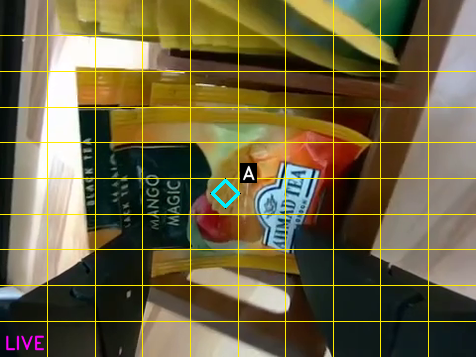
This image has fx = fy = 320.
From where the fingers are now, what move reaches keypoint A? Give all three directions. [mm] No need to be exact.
Left 2 millimetres; up 18 millimetres; back 4 millimetres
